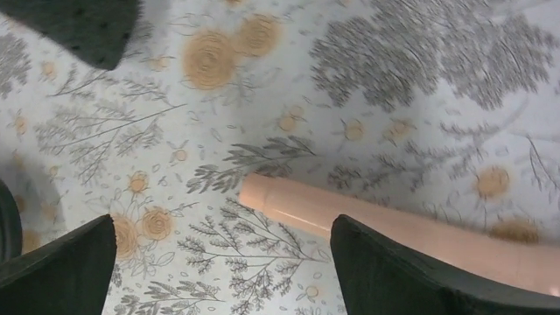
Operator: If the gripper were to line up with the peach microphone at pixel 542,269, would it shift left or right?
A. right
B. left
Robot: A
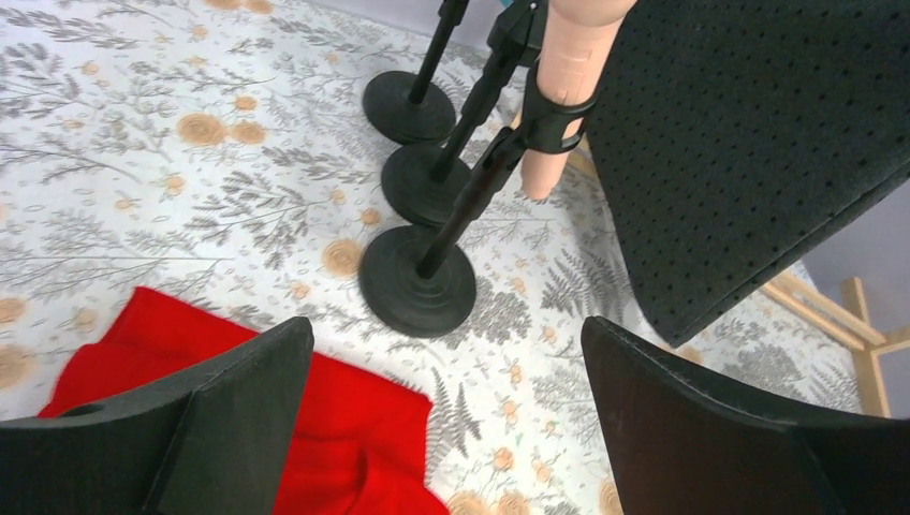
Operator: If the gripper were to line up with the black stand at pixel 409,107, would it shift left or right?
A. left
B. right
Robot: A
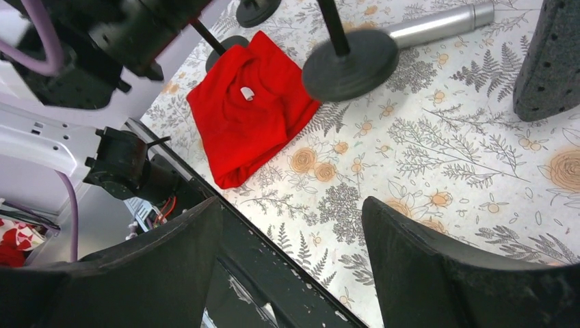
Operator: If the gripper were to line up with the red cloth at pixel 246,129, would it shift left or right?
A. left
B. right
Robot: A
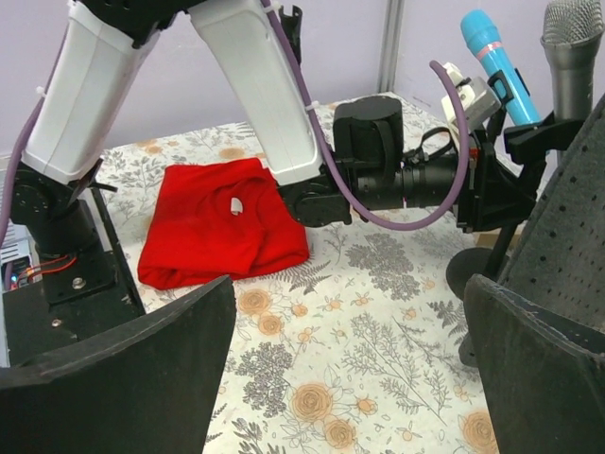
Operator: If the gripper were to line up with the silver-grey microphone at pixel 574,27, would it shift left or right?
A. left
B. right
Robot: B
